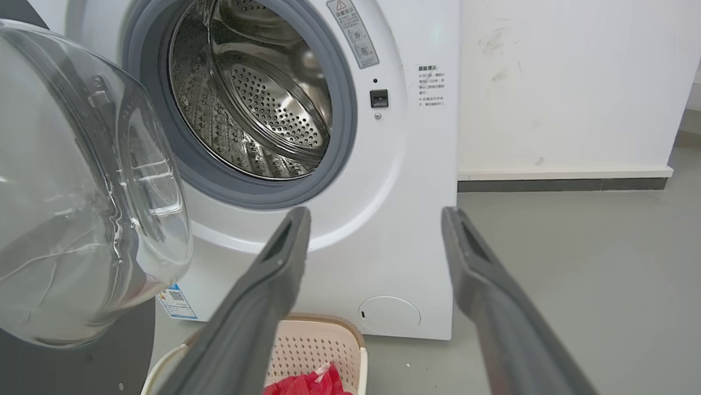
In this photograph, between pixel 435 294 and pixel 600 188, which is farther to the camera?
pixel 600 188

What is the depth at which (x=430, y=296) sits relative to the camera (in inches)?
22.29

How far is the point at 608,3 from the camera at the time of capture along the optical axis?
2.503 feet

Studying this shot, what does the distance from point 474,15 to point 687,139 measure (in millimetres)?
1017

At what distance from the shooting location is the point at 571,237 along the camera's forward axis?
847mm

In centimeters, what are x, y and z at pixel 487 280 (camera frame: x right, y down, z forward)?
(3.3, 2.0, 7.9)

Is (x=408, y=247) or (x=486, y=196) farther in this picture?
(x=486, y=196)

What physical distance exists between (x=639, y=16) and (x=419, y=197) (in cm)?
81.0

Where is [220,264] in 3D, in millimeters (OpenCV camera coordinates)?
(-238, 122, 626)

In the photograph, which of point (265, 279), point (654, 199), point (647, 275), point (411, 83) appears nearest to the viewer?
point (265, 279)

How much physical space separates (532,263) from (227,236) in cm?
69.3

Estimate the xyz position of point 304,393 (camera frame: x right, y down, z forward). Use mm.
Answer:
(-73, 304, 522)

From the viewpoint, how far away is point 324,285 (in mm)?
600

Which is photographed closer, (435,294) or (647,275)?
(435,294)

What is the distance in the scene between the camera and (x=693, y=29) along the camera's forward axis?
2.452ft

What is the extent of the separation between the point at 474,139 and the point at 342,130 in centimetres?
68.0

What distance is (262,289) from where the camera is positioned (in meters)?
0.08

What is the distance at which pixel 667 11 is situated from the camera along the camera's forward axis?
741 millimetres

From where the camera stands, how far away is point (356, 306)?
0.61m

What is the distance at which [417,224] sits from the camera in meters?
0.49

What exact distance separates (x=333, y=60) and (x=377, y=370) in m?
0.54

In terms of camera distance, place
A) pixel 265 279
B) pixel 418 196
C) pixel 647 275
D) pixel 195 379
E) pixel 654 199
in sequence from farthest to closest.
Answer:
pixel 654 199
pixel 647 275
pixel 418 196
pixel 265 279
pixel 195 379

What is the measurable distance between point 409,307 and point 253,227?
0.30 meters
